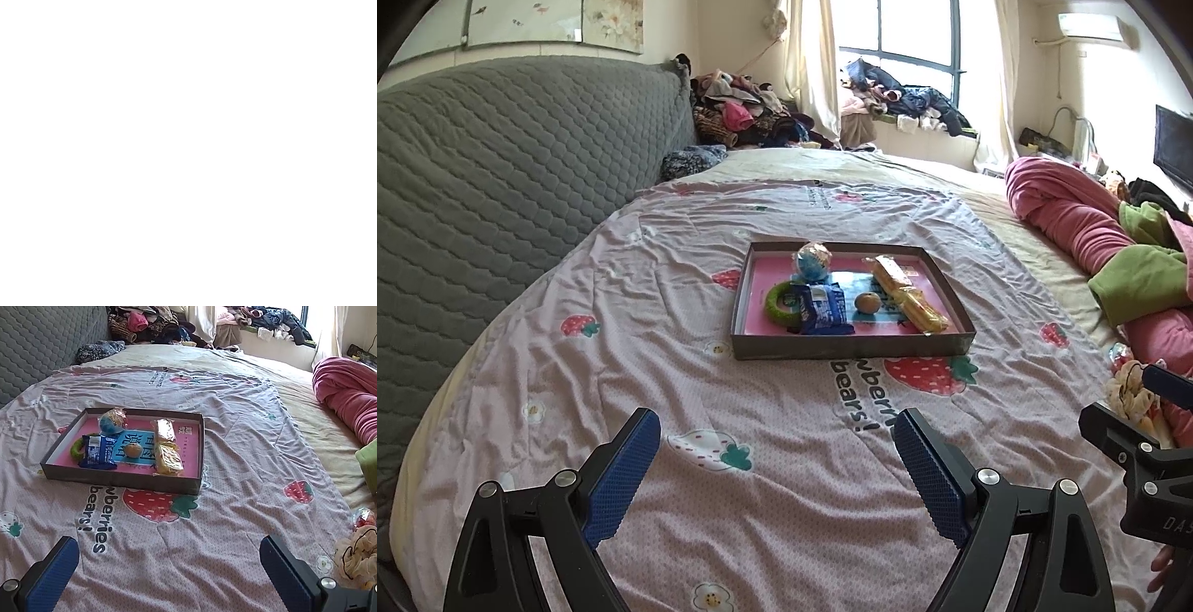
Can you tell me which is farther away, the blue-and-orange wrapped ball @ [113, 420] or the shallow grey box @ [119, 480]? When the blue-and-orange wrapped ball @ [113, 420] and the shallow grey box @ [119, 480] are compared by camera distance, the farther is the blue-and-orange wrapped ball.
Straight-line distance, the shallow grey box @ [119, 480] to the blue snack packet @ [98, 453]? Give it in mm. The distance of the shallow grey box @ [119, 480] from the blue snack packet @ [98, 453] is about 71 mm.
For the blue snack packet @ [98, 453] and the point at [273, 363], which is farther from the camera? From the camera's viewpoint, the farther of the blue snack packet @ [98, 453] and the point at [273, 363] is the point at [273, 363].
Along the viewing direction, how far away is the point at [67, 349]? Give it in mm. The point at [67, 349] sits 1028 mm from the camera.
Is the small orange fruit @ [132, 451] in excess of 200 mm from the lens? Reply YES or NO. YES
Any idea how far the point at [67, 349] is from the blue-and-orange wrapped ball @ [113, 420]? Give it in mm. Measured point to point, the point at [67, 349] and the blue-and-orange wrapped ball @ [113, 420] are 970 mm apart.
